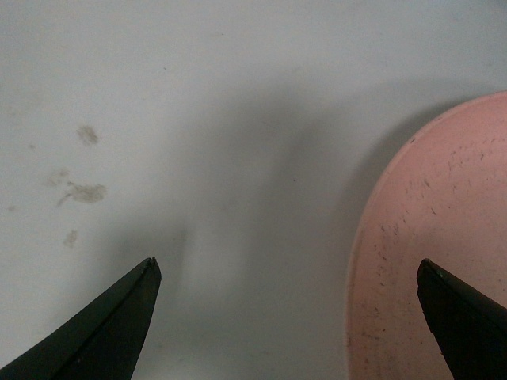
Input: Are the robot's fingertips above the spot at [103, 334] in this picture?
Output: Yes.
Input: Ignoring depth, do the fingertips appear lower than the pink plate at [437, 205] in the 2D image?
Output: Yes.
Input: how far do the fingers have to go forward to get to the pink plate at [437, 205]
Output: 4.8 centimetres.
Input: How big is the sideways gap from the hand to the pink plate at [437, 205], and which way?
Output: 7.8 centimetres to the right.
